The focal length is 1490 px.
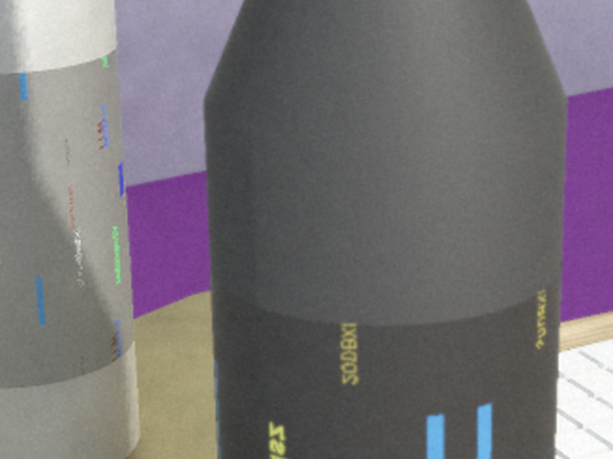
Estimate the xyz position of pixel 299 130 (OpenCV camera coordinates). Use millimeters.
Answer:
(-1, -19, 282)

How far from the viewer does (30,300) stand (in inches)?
20.38

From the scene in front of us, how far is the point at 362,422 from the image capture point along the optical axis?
297 millimetres

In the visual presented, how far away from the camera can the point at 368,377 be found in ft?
0.962

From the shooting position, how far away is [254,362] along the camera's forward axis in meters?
0.305

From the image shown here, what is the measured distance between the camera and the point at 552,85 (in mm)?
298

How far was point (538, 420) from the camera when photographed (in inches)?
12.34

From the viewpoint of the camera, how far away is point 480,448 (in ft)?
0.993

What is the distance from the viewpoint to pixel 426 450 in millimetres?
299

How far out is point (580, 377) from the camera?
1.881 ft
